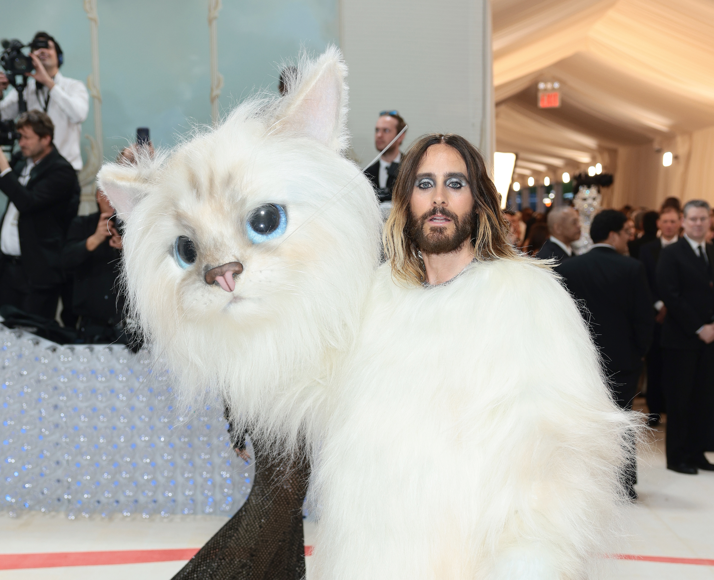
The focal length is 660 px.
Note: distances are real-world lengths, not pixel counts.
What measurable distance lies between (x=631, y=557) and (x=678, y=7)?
5.48 metres

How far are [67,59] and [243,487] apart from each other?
408cm

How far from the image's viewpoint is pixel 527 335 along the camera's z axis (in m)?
1.23

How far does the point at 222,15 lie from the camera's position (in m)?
5.44

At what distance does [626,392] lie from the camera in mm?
3684

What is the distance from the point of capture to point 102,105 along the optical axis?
5504 mm

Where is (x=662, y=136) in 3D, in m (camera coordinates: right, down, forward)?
(5.18, -2.60, 11.13)

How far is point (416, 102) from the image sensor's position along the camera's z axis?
522 cm

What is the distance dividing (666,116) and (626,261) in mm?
7495

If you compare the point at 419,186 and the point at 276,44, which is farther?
the point at 276,44

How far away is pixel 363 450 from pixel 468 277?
0.41 metres

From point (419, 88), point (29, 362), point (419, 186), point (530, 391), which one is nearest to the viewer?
point (530, 391)

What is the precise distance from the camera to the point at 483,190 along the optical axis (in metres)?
1.42

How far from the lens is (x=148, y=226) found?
1396 mm

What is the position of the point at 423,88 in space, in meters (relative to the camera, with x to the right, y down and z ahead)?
(0.53, -1.60, 5.23)

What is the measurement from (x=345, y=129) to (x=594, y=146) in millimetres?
13480

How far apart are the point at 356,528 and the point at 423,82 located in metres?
4.53

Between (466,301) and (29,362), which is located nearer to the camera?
(466,301)

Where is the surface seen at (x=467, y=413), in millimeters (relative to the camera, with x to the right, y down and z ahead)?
(203, 228, 1205)

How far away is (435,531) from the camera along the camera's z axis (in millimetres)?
1197

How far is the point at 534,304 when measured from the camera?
127 centimetres

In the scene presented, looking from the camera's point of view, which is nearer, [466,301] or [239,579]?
[466,301]

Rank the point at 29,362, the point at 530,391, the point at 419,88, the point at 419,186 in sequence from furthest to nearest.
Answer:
1. the point at 419,88
2. the point at 29,362
3. the point at 419,186
4. the point at 530,391
